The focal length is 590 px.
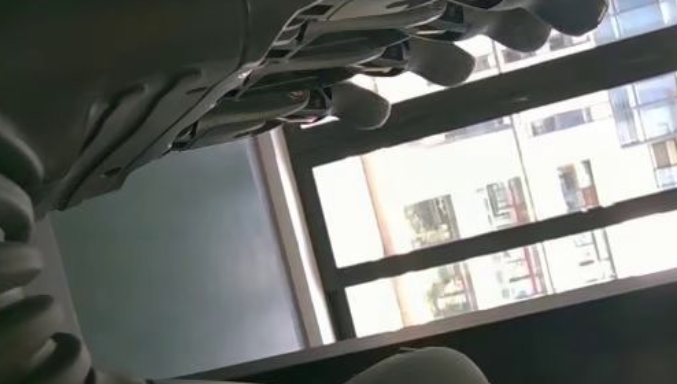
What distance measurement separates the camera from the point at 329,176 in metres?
1.98

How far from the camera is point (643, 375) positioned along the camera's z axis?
0.800 ft

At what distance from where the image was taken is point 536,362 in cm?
26.1

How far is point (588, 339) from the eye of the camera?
25.3 cm

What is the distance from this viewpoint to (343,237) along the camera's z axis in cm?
196.0

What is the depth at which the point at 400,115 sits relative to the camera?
1861 mm

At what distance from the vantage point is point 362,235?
76.55 inches
